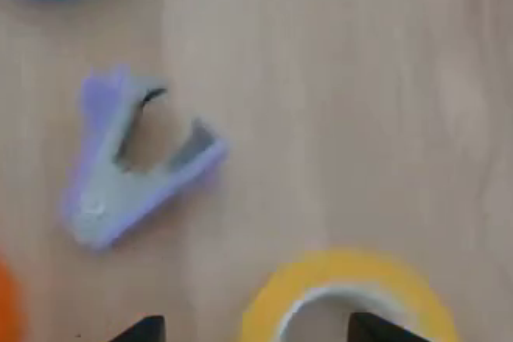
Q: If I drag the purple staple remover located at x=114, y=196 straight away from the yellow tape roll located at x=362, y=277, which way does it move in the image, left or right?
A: left
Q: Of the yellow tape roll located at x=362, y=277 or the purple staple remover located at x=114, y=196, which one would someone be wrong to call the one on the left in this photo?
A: the yellow tape roll
